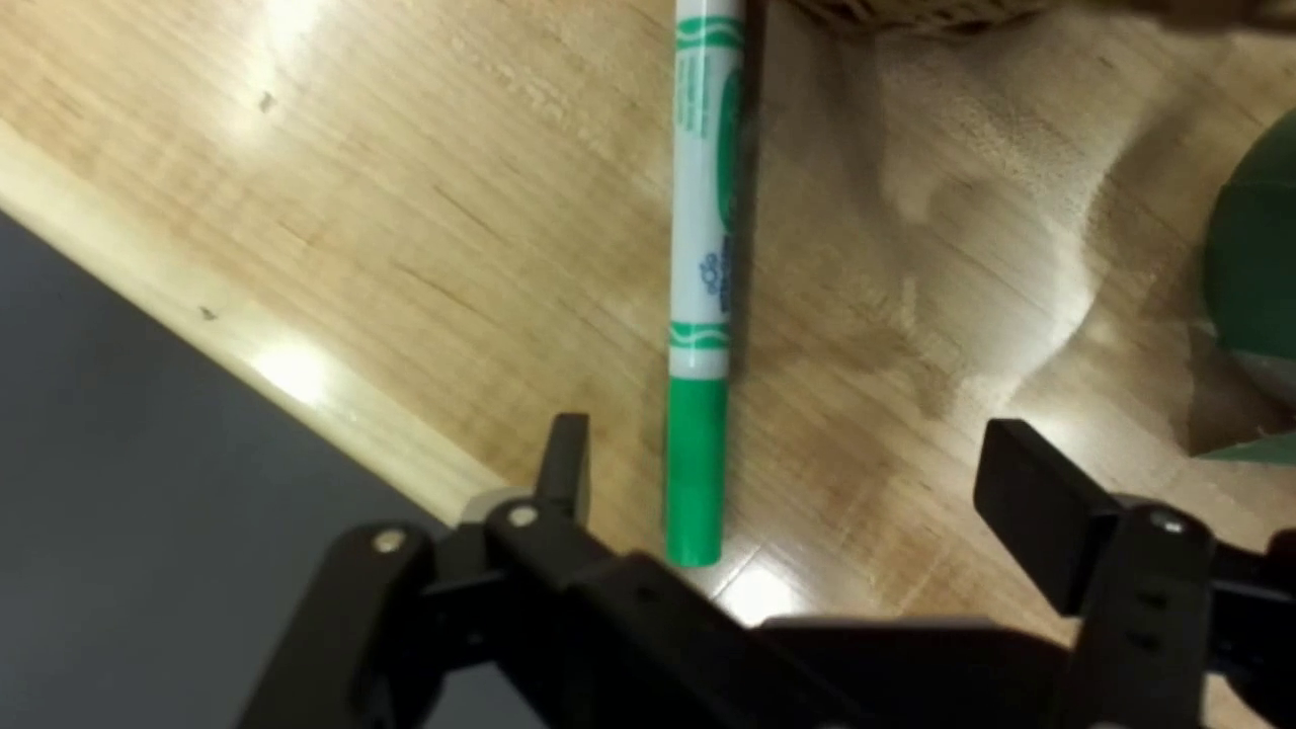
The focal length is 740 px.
How long is the green cap near x=700, y=396 at its longest point?
Answer:
1.9 inches
What would you say the width of the green cap near x=700, y=396 is?
Answer:
0.5 inches
Distance from the green cap near x=700, y=396 to the green marker near x=704, y=305?
Answer:
0.9 inches
i need the depth for the green marker near x=704, y=305
Answer:
6.8 inches
